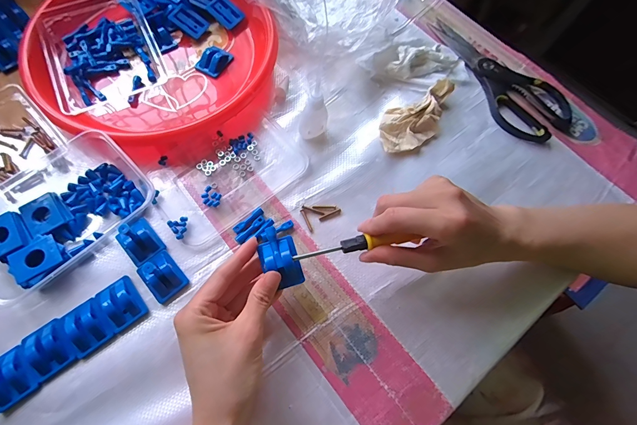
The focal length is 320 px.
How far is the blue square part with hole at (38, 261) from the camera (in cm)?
30.6
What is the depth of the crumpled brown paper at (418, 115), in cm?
38.8
